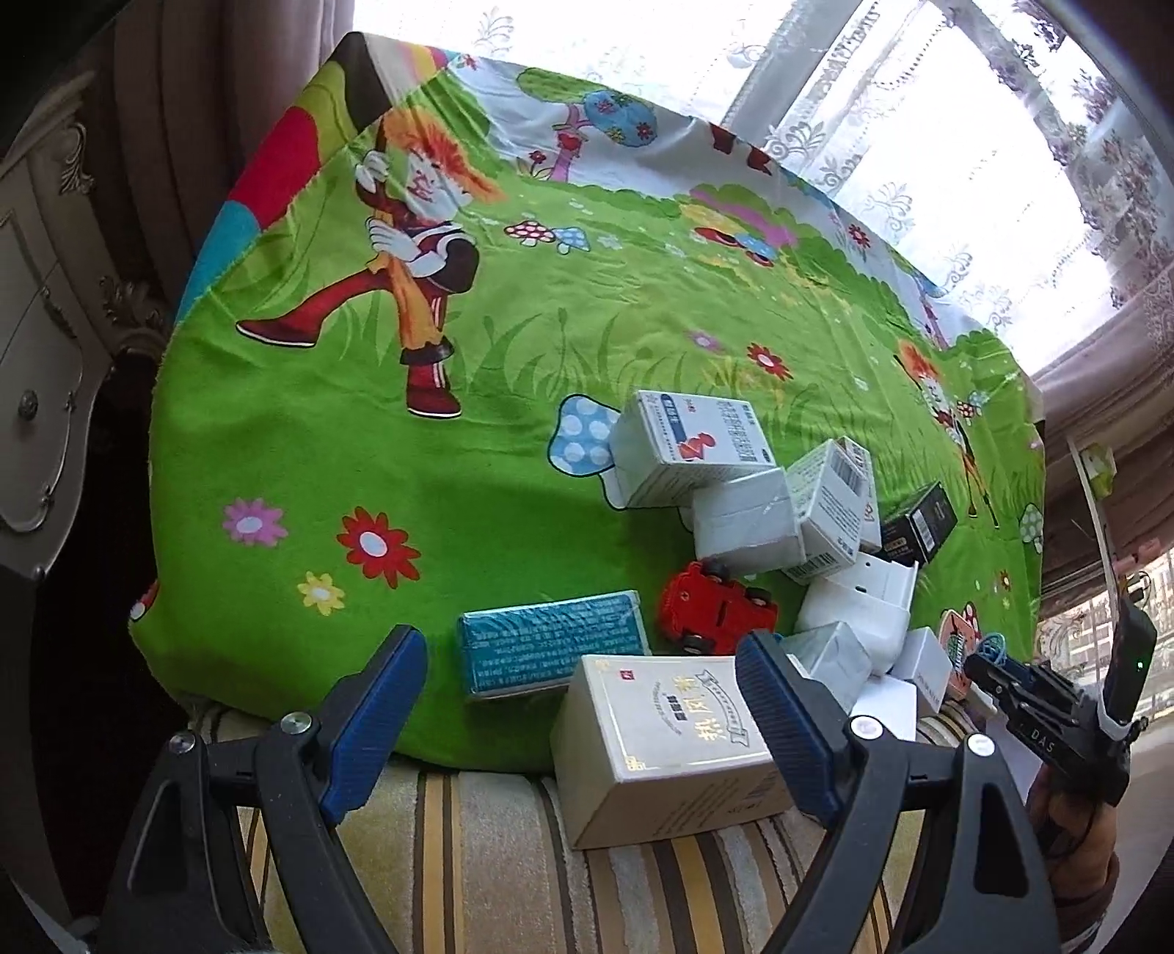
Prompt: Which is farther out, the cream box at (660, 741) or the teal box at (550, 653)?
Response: the teal box

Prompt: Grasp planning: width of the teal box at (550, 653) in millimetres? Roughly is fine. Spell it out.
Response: thirty-one millimetres

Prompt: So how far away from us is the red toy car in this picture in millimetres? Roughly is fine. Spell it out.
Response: one hundred seventy-six millimetres

